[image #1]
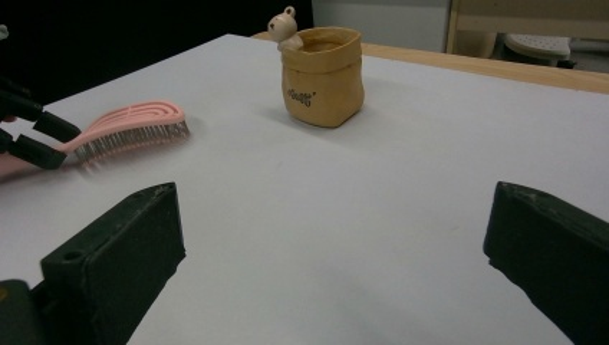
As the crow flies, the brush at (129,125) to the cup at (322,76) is 20.5 cm.
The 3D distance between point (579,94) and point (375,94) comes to 19.0 cm.
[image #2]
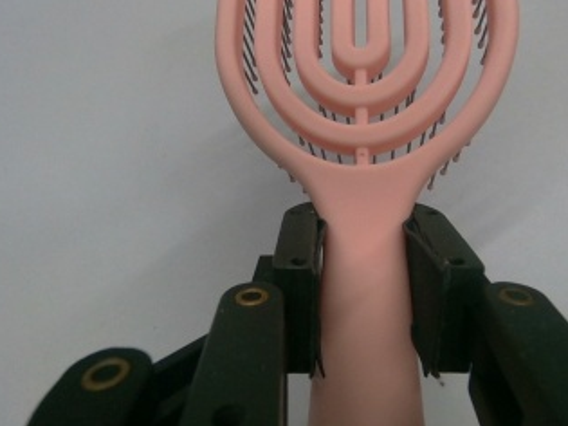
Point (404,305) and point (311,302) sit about 2.3 cm from each other.
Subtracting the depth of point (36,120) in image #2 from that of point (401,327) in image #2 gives -12.3 cm.
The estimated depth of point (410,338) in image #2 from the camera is 7.9 cm.
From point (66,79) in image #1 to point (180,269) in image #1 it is 115.7 cm.
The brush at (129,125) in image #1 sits 32.2 cm from the camera.
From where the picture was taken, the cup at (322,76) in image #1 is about 27.7 cm away.
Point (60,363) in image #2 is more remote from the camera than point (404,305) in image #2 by 6.7 cm.
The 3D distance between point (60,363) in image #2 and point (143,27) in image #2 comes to 17.4 cm.
